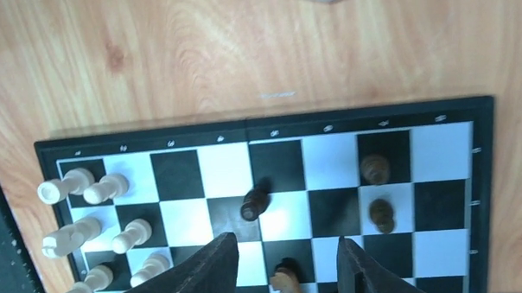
Q: Is the gripper pointing at the board at (193,166) tightly enough, meaning within 4 cm?
A: No
Q: What's the approach distance from the fingertips to the board at (193,166)?
A: 8.1 cm
